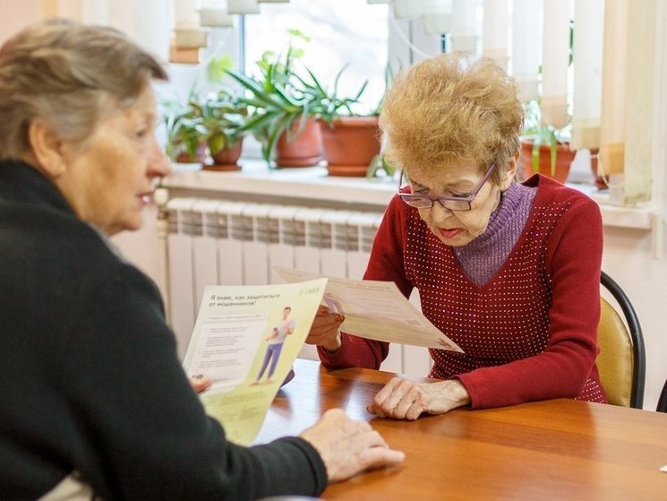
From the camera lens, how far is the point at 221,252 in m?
3.22

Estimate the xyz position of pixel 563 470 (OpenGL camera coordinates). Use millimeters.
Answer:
(305, -292, -1355)

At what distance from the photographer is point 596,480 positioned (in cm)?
132

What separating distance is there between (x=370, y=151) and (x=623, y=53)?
0.93m

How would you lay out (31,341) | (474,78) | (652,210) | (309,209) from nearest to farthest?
1. (31,341)
2. (474,78)
3. (652,210)
4. (309,209)

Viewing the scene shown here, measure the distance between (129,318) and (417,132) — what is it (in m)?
0.80

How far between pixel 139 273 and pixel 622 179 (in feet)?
5.40

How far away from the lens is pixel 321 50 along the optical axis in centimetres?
333

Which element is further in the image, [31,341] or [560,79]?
[560,79]

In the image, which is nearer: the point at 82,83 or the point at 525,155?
the point at 82,83

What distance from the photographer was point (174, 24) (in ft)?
10.6

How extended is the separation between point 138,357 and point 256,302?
18.8 inches

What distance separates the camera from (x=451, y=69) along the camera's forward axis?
1786mm

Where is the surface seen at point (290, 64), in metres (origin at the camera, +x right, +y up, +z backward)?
(-0.14, 0.59, -3.27)

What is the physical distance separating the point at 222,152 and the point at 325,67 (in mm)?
436

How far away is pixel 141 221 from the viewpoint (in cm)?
123

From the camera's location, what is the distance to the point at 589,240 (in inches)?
70.8

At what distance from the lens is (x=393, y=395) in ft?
5.22

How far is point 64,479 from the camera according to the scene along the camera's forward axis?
108 cm

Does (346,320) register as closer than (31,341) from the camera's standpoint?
No

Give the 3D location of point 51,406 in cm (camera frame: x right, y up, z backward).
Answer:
(-29, -16, -105)

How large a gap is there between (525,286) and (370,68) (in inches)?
61.2

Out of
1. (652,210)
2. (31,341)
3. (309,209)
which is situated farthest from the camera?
(309,209)
